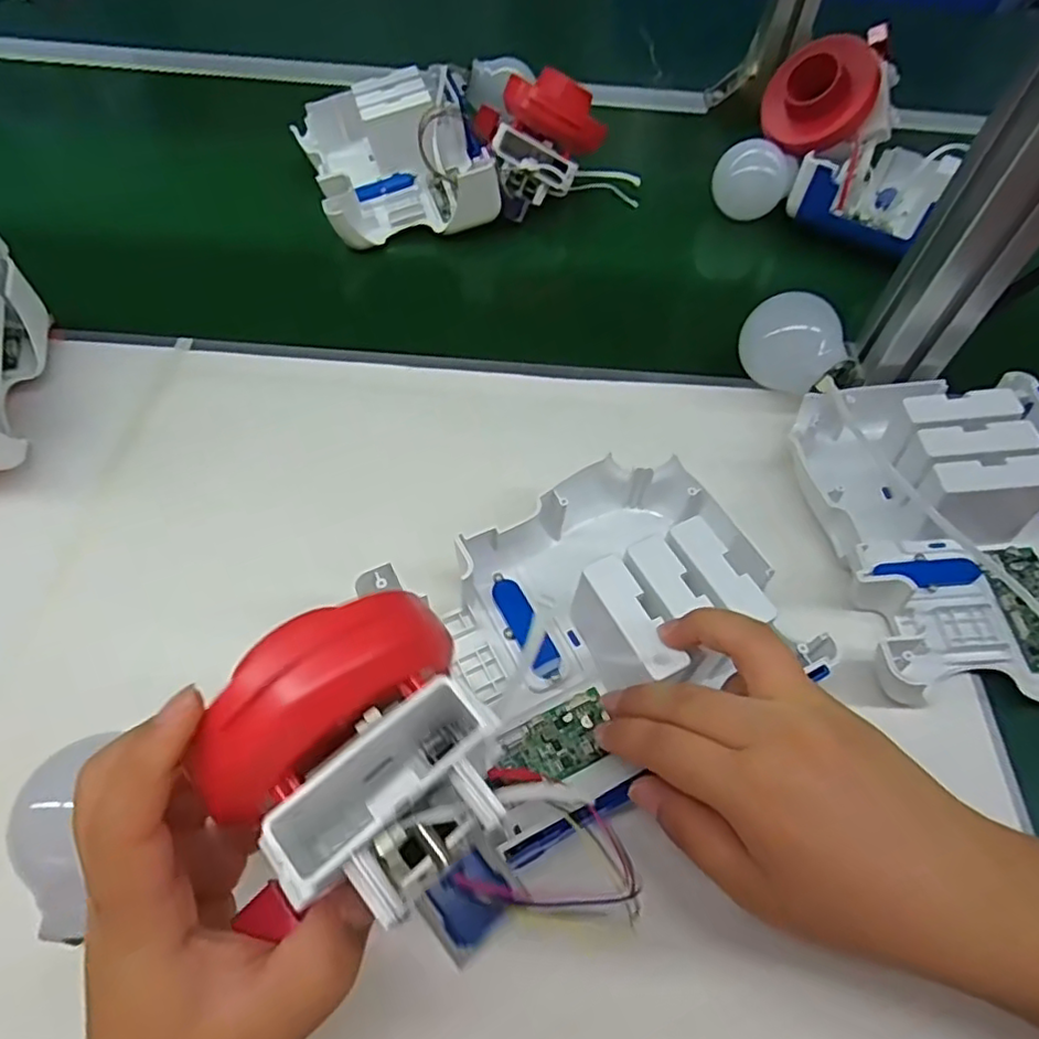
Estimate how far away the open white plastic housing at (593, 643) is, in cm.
30.5
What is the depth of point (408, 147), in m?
0.52
